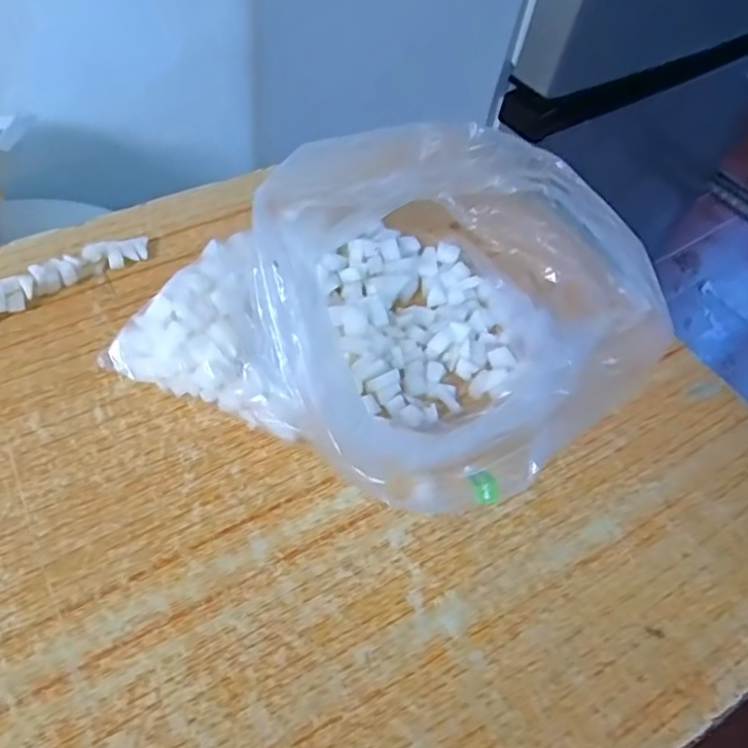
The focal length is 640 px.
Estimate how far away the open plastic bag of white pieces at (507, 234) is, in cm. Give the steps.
Endpoints: (262, 317), (670, 317)
Physical span ~ 20.6 cm
Span in pixels = 670 - 262 = 408 px
Depth = focal length * physical span / span in pixels = 640 * 20.6 / 408 = 32.3 cm
